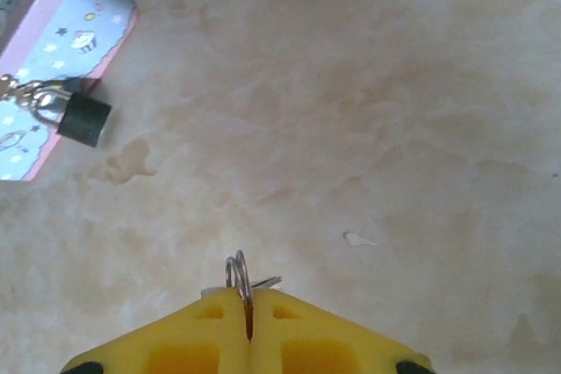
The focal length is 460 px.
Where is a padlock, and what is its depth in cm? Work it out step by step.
Location: (84, 113)
Endpoints: (40, 122), (59, 80)
Apparent size = sqrt((59 - 40)^2 + (122 - 80)^2) = 46 px
Physical size ≈ 3.2 cm
Depth = focal length * physical size / apparent size = 460 * 3.2 / 46 = 32.0 cm
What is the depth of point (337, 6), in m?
0.243
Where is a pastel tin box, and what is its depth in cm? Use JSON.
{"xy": [14, 2], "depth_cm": 27.1}
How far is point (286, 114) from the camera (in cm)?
25.1
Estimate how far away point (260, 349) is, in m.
0.068
